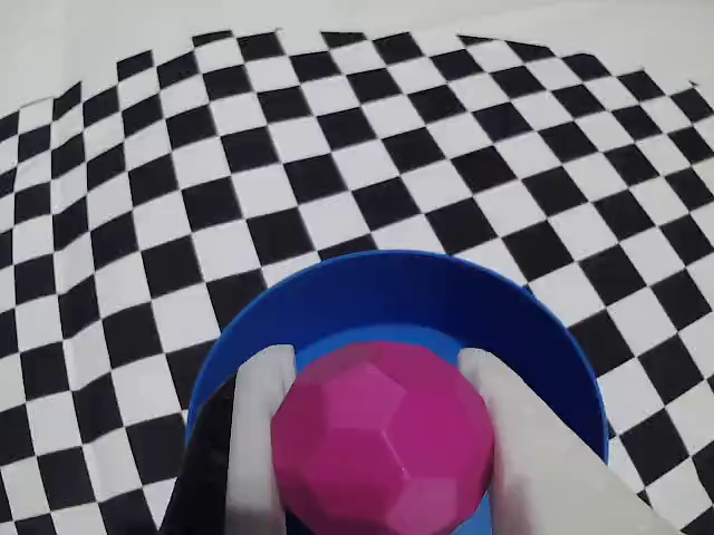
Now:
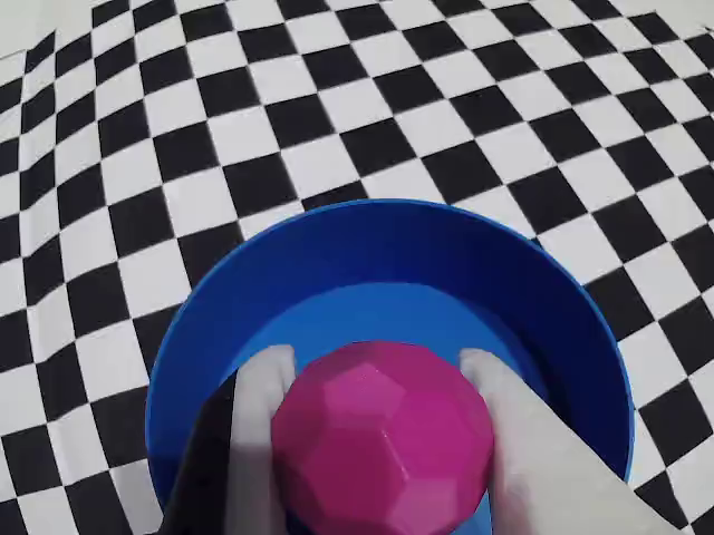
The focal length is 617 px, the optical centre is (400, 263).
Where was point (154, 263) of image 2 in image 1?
[185, 304]
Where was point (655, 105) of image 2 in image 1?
[639, 160]
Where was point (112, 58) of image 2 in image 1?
[138, 112]
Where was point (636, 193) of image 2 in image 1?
[619, 242]
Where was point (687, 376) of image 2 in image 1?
[664, 405]
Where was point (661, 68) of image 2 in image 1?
[646, 124]
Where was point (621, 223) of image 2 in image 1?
[605, 270]
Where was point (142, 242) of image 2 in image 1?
[173, 285]
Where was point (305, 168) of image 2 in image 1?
[321, 222]
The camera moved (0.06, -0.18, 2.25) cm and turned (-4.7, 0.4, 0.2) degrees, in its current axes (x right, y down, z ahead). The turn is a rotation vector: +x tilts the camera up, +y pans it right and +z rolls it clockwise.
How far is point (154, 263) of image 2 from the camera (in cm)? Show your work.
In image 1: (185, 304)
Lens distortion: too large to triangulate
Depth ≈ 16.9 cm
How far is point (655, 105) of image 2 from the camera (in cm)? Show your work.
In image 1: (639, 160)
Lens distortion: too large to triangulate
Depth ≈ 20.7 cm
